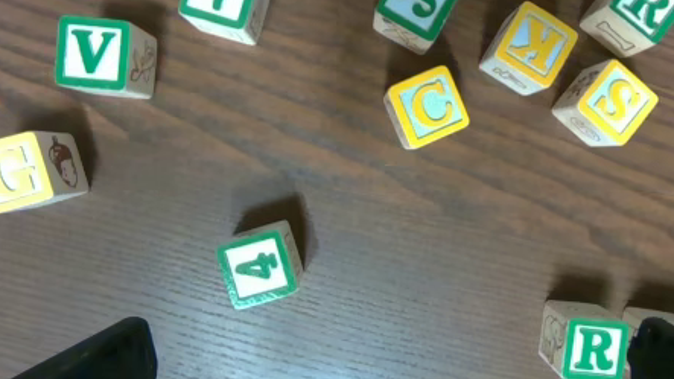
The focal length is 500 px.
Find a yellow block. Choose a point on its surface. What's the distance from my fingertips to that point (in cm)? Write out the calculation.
Where the fingertips would meet: pixel (383, 348), depth ~ 9.5 cm
Yellow block: pixel (423, 98), depth ~ 22.3 cm
Ahead = object depth - fingertip depth = 22.3 - 9.5 = 12.8 cm
Right of the fingertips ~ 1.7 cm
Down from the fingertips ~ -6.7 cm
Distance = sqrt(ahead**2 + right**2 + down**2) = sqrt(12.8**2 + 1.7**2 + (-6.7)**2) = 14.5 cm
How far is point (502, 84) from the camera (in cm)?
25.6
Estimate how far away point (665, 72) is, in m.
0.262
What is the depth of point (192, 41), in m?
0.245
